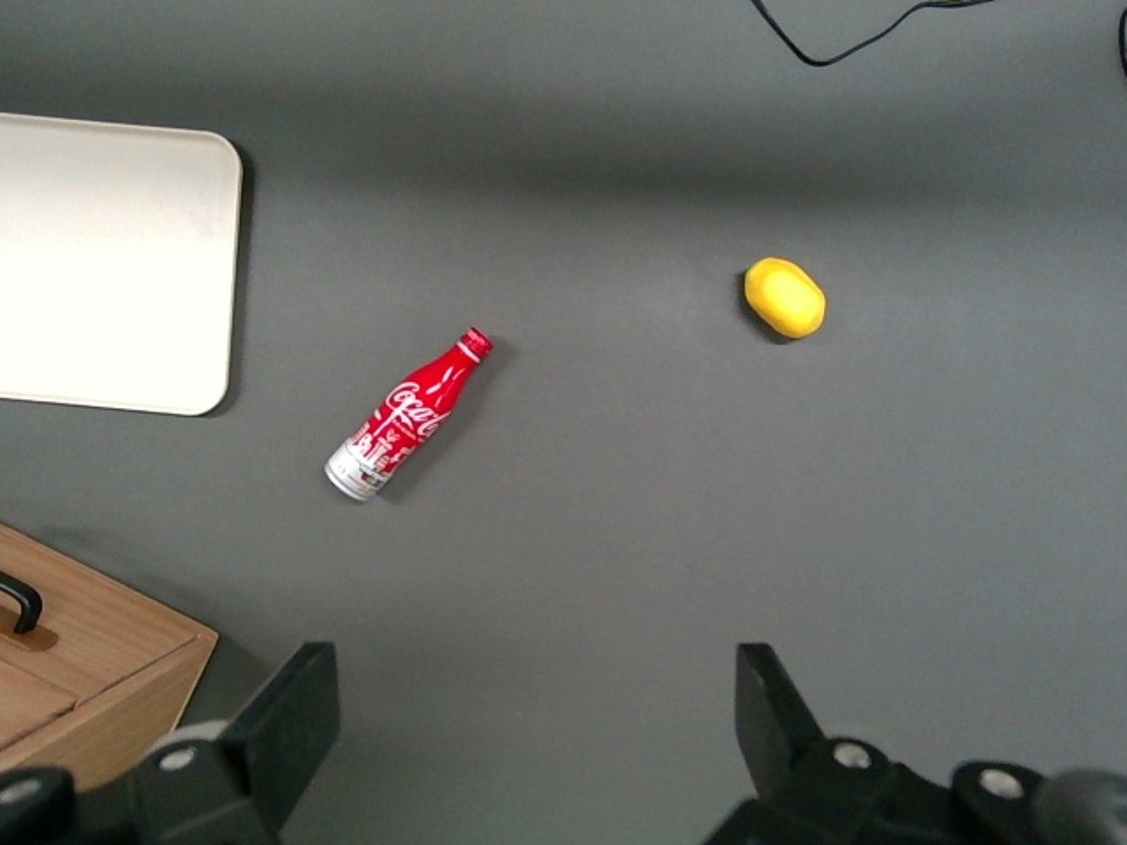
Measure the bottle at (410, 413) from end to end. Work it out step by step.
Real size ≈ 19.4 cm
Edges: (341, 488), (484, 335)
Apparent size = √((484 - 341)² + (488 - 335)²) = 209 px
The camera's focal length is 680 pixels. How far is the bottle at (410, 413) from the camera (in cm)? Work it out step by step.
Depth = focal length · real size / apparent size = 680 · 19.4 / 209 = 63.1 cm
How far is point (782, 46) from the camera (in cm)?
63.9
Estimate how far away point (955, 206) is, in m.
0.645
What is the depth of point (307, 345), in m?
0.657
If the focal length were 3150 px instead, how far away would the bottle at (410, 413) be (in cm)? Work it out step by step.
Depth = focal length · real size / apparent size = 3150 · 19.4 / 209 = 292.4 cm
